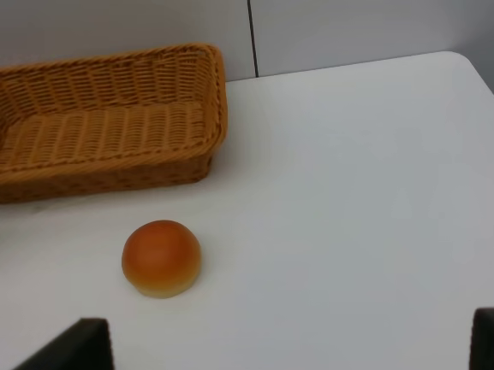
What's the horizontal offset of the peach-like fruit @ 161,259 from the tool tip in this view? 9.5 centimeters left
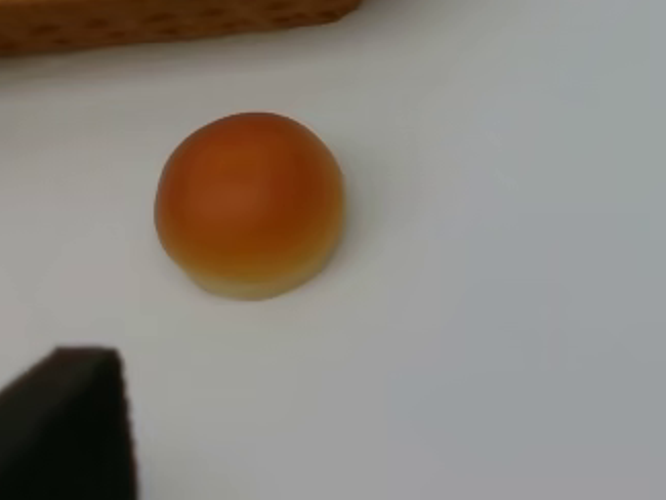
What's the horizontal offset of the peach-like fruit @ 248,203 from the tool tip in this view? 9.5 centimeters left
